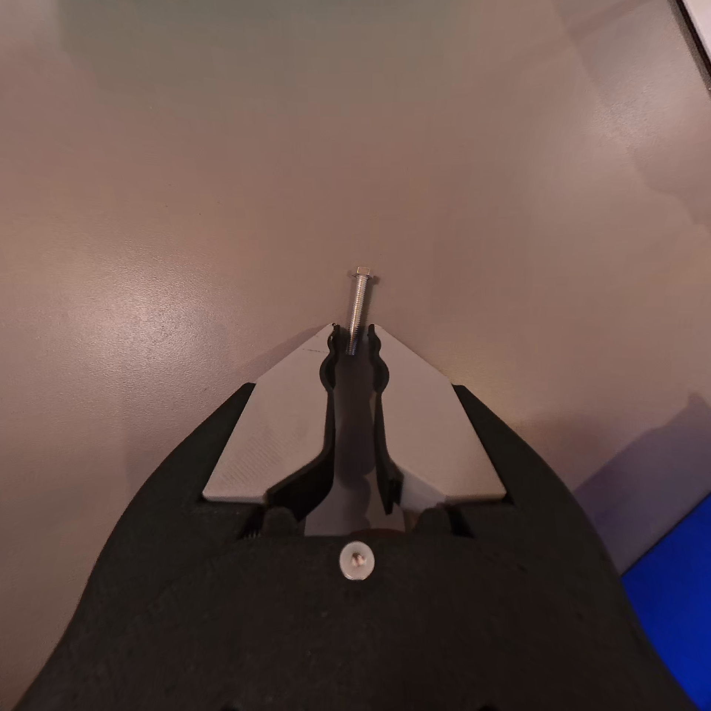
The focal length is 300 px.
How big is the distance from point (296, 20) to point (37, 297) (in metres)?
0.205

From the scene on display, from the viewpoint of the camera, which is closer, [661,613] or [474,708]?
[474,708]

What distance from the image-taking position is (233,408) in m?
0.086

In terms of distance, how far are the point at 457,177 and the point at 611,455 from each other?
17.2 centimetres

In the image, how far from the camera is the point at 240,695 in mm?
37

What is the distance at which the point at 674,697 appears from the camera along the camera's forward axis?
40 millimetres

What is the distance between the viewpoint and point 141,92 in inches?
6.32

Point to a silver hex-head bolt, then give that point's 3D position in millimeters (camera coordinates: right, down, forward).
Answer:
(357, 300), at (1, -28, 151)

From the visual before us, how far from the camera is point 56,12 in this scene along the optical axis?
0.162m

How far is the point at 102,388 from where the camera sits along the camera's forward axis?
14.6cm

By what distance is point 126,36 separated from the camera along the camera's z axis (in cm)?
16.3

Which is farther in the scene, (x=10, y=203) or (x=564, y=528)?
(x=10, y=203)

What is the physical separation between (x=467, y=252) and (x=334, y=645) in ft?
0.552

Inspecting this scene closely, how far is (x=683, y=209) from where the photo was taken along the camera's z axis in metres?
0.173

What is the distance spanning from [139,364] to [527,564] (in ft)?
0.559

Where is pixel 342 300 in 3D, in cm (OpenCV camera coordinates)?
(-0.7, -2.9, 15.7)

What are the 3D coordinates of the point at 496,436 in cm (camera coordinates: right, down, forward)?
(3.7, 2.1, 7.8)

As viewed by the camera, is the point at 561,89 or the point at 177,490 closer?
the point at 177,490
